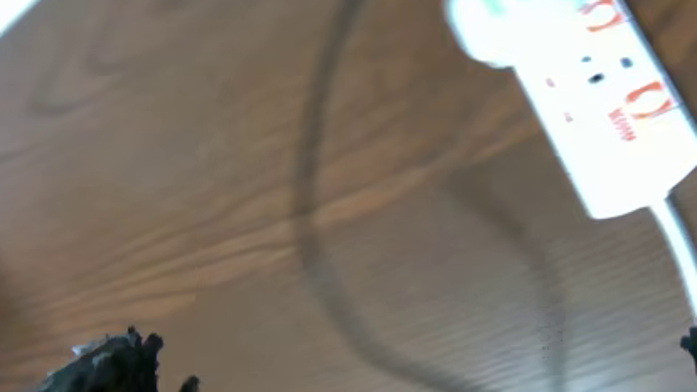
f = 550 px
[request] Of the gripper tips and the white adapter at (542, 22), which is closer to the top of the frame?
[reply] the white adapter at (542, 22)
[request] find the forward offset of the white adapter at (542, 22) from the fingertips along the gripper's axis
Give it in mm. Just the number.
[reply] 212
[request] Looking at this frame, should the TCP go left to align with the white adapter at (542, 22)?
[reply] nope
